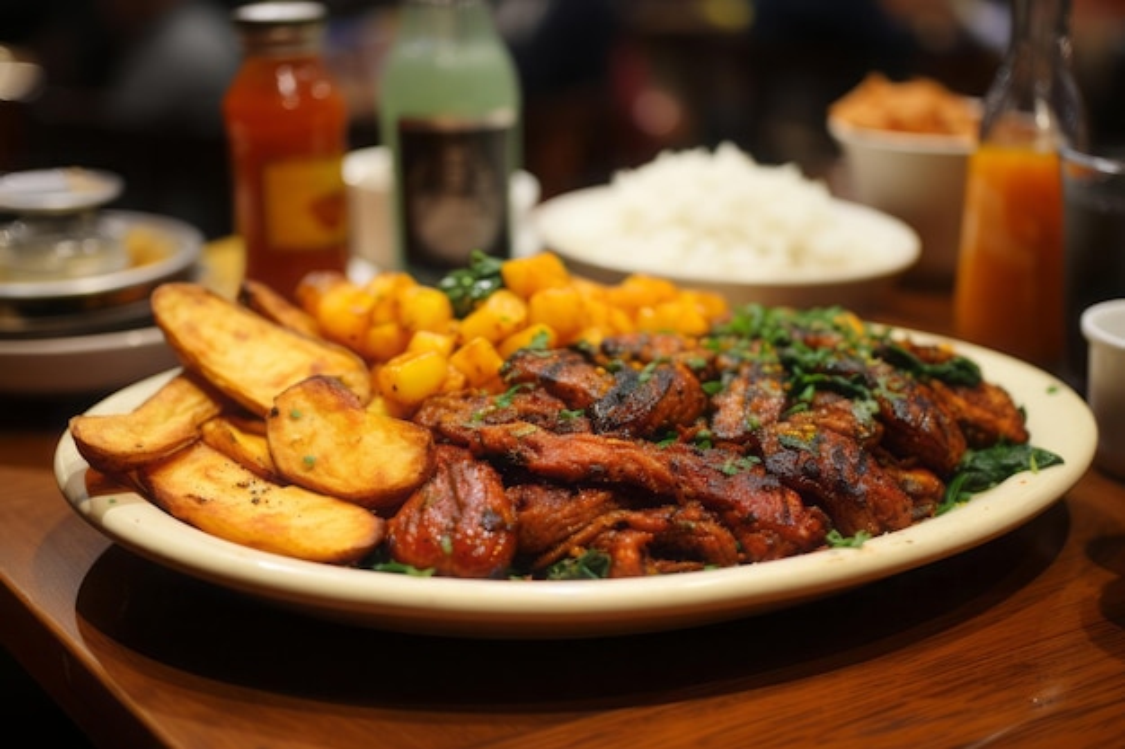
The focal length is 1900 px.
What distance separates the white ceramic bowl at (734,281) from the camera?
Answer: Somewhere near 920 millimetres.
Judging from the image, how far is the food platter at (601,599) from the bowl of rice at (730,230)?
Answer: ~458 millimetres
Find the distance between the fried potato slice at (259,509) and the camera.
Answer: The camera is 621 millimetres from the fried potato slice at (259,509).
Range to the bowl of rice at (730,230)?
Answer: 1002 millimetres from the camera.
How far off is the food platter at (601,599) from whoever took this picture?
Answer: Looks like 574 millimetres.
Where along the depth axis is the sliced meat piece at (671,478), counting from the camera?
Answer: 629 millimetres or so.
Report the depth value at the point at (947,216).
Answer: It's 1042 millimetres away.
From where this photo was taken, how far away is the point at (854,293)?
Answer: I'd estimate 936 millimetres.
